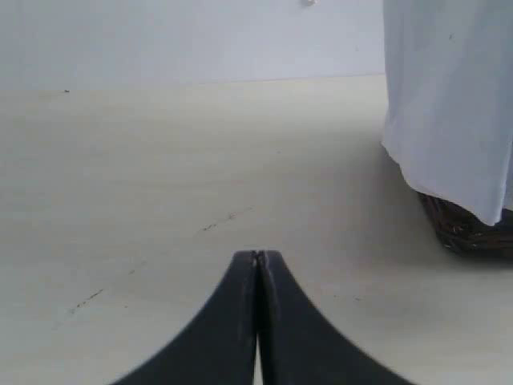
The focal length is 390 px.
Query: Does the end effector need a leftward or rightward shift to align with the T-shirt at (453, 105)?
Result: For the T-shirt at (453, 105), it's right.
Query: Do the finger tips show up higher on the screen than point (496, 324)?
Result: Yes.
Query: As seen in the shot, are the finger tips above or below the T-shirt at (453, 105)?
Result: The finger tips appear below the T-shirt at (453, 105) in the shot.
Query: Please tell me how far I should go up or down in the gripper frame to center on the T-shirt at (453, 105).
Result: It's 0.022 metres up in the gripper's frame.
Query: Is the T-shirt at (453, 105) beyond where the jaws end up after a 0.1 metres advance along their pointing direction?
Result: Yes.
